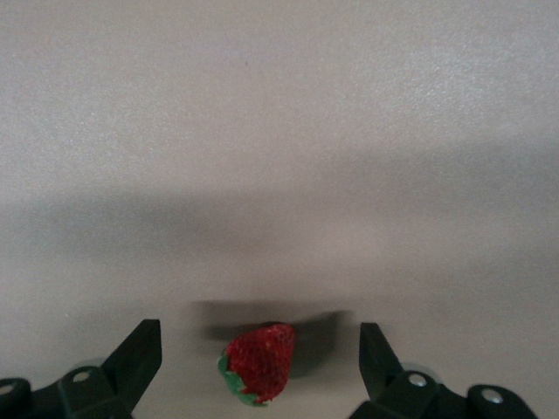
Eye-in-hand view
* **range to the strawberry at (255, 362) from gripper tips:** 2.6 centimeters
